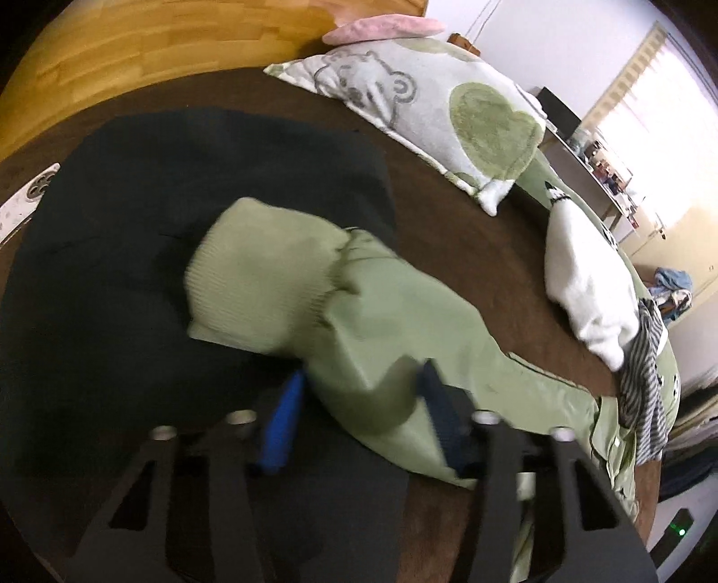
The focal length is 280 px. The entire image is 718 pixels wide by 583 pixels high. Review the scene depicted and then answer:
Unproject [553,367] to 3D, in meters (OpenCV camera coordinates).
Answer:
(0.302, 0.109, 0.352)

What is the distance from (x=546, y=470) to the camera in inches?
2.11

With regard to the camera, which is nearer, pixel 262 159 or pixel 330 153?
pixel 262 159

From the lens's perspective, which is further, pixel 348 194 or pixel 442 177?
pixel 442 177

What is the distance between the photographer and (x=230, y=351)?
11.6cm

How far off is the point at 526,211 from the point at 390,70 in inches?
18.43

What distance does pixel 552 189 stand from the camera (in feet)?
1.794

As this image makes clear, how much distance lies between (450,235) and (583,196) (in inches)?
75.58

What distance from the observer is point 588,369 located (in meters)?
0.406

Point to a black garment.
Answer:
(179, 202)

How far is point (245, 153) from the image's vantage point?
152 millimetres

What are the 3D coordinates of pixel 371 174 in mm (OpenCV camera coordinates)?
(8, -102, 213)

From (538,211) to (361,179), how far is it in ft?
1.865

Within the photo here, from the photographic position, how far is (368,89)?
1.590ft

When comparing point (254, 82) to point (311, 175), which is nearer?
point (311, 175)

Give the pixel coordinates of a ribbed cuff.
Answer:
[251, 268]

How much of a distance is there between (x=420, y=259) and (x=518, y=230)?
0.364 m

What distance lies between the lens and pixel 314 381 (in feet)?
0.369

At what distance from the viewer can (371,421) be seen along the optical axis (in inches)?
4.43
